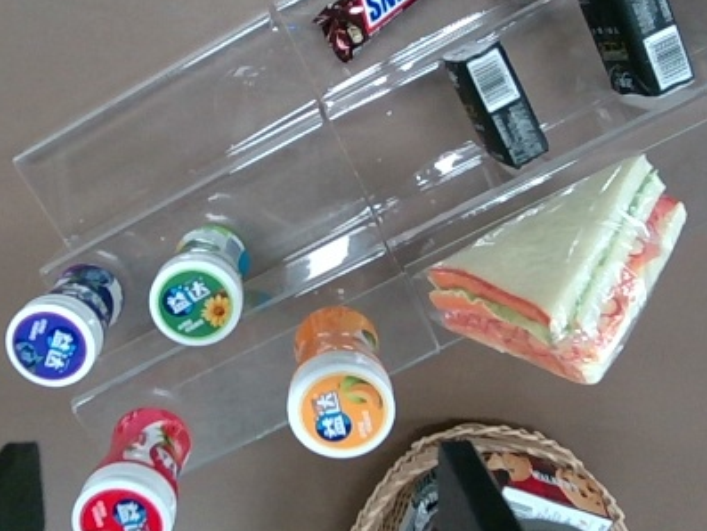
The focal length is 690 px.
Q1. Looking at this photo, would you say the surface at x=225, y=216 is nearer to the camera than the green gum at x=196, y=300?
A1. No.

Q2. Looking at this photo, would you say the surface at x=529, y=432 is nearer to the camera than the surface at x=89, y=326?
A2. No.

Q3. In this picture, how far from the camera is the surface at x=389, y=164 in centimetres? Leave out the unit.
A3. 55.0

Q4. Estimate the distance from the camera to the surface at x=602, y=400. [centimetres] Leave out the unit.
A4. 62.8

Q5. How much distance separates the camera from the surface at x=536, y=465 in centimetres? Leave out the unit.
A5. 59.1

